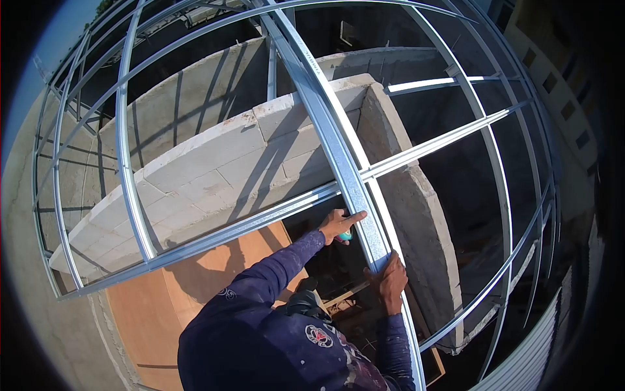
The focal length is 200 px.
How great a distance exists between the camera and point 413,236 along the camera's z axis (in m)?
1.073

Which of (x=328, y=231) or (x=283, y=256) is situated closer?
(x=283, y=256)

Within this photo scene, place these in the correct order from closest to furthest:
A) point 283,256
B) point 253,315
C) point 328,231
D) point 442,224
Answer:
point 253,315 → point 283,256 → point 328,231 → point 442,224

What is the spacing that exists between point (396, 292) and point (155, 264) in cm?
88.3

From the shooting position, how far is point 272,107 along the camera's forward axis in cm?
79.1

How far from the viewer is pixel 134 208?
67.3cm

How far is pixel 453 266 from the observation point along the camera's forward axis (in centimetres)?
78.8

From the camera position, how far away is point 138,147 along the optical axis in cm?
265.0

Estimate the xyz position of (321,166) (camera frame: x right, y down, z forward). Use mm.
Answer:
(107, -168, 1333)

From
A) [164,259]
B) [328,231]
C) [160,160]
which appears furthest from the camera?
[160,160]

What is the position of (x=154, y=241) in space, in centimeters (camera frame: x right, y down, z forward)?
(-121.8, 40.5, 123.7)

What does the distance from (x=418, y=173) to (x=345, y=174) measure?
496mm

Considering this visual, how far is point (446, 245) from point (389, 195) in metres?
0.497

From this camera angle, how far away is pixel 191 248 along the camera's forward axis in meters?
0.642

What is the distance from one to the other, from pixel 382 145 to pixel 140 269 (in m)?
1.365

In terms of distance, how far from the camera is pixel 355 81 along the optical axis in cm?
83.7

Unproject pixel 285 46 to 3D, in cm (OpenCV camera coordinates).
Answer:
(-11.0, -82.0, 91.1)

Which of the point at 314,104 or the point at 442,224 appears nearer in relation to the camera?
the point at 314,104

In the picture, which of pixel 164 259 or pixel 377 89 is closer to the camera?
pixel 164 259

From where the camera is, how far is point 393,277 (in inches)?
17.48

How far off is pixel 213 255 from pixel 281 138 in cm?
108.4

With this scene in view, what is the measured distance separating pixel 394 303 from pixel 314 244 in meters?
0.261

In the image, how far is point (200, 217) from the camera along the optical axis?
4.041ft
